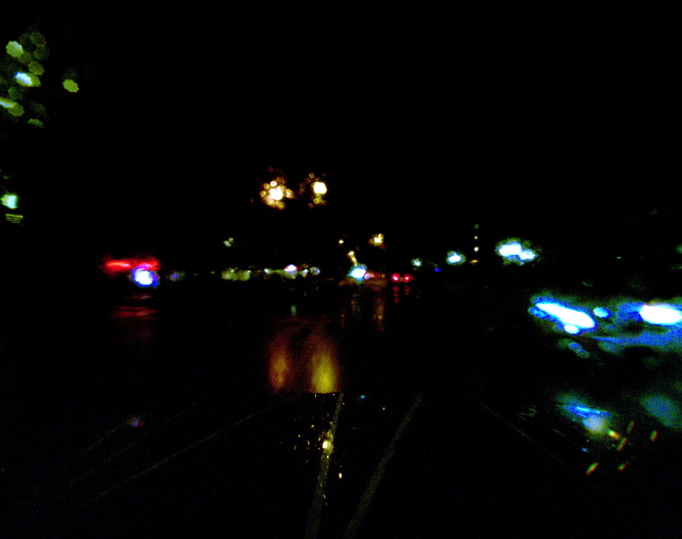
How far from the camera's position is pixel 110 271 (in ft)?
103

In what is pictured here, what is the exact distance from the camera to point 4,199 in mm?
29660

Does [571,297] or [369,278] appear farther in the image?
[369,278]

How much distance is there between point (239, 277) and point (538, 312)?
5521 centimetres

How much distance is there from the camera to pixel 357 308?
1152 cm

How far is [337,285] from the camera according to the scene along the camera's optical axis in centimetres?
3272

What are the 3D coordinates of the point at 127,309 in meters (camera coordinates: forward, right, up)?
(13.52, -12.12, -2.13)

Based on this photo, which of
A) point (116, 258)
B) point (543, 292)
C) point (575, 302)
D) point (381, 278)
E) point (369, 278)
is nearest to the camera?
point (575, 302)

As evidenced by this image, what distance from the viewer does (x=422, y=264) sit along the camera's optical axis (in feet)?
234

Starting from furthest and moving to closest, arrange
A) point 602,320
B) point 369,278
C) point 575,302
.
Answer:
point 369,278 → point 575,302 → point 602,320

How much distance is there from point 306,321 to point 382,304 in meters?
5.57

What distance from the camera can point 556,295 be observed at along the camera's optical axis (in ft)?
14.6

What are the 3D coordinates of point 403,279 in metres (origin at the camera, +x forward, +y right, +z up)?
(28.42, 7.26, -0.84)

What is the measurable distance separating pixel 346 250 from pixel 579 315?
4579 centimetres

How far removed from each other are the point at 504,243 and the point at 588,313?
61.9 metres

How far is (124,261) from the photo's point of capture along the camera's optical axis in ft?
113

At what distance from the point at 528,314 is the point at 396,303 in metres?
9.05

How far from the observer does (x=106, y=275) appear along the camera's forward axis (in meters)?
35.6

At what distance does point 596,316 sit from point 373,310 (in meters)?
7.63

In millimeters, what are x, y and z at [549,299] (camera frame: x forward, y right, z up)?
(4372, 3779, -493)

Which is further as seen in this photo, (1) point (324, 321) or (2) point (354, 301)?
(2) point (354, 301)

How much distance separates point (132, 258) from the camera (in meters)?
35.2

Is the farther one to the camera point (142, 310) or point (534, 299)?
point (142, 310)
